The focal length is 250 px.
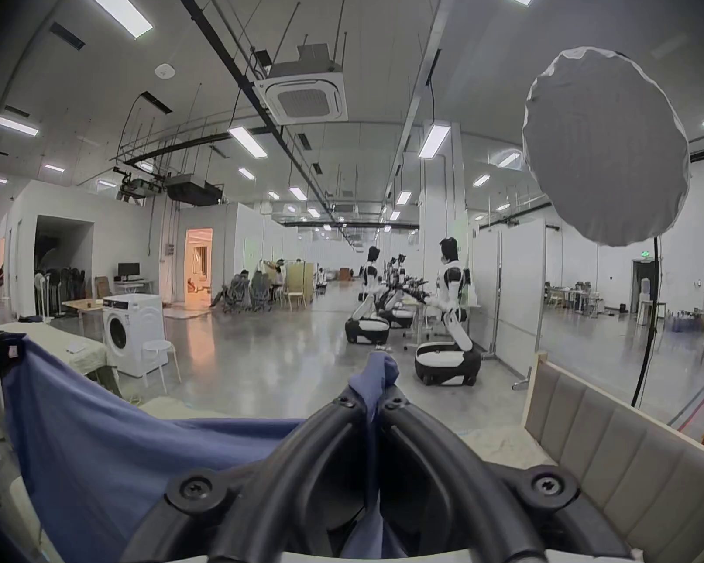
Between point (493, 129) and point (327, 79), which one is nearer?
point (327, 79)

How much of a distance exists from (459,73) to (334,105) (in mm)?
3212

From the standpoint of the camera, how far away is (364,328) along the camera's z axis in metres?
3.89

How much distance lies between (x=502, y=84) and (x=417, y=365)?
226.74 inches

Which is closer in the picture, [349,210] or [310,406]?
[310,406]

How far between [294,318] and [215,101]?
579.6cm

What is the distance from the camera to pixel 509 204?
28.015 ft

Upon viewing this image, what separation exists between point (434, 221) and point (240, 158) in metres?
7.21

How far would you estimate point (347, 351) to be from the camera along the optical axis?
3734mm

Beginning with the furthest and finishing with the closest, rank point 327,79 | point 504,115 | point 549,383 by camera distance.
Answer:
point 504,115 > point 327,79 > point 549,383

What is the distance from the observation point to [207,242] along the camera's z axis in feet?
23.72

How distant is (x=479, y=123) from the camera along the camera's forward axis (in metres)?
5.28

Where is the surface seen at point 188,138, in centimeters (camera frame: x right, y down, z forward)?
(-491.7, -419.4, 555.0)

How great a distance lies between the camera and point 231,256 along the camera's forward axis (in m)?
6.95

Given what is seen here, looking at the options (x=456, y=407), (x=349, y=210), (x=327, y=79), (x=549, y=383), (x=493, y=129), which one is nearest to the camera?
(x=549, y=383)

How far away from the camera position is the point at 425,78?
9.745ft

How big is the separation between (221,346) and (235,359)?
669 millimetres

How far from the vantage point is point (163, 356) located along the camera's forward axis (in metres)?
2.40

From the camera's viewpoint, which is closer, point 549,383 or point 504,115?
point 549,383

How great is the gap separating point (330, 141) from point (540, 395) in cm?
813.4

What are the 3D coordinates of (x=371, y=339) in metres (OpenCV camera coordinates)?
(0.309, 0.935, 3.904)

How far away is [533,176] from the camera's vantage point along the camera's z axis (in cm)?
94.6

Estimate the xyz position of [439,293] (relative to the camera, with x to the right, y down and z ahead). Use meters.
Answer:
(0.945, 0.135, 2.568)
